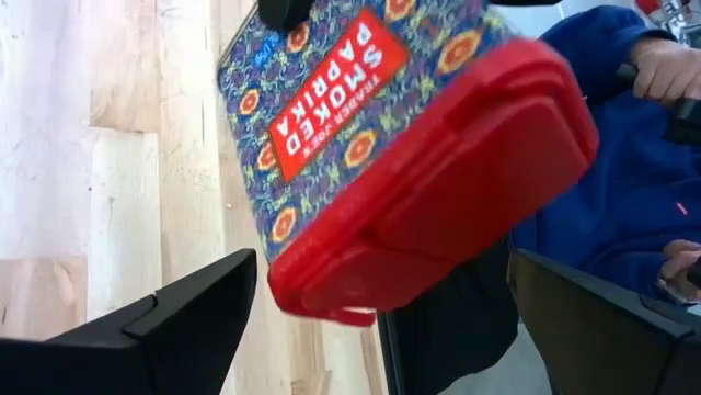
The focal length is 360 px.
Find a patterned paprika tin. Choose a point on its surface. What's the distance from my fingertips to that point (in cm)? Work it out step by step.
Where the fingertips would meet: at (386, 263), depth ≈ 11.0 cm
Patterned paprika tin: at (414, 133), depth ≈ 5.5 cm
Forward = object depth - fingertip depth = 5.5 - 11.0 = -5.5 cm
Right of the fingertips ≈ -0.1 cm
Down from the fingertips ≈ -2.9 cm
Distance = √(forward² + right² + down²) = √((-5.5)² + (-0.1)² + (-2.9)²) = 6.2 cm
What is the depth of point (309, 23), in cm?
8.2
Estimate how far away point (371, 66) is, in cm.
6.6
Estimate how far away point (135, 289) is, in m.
0.24
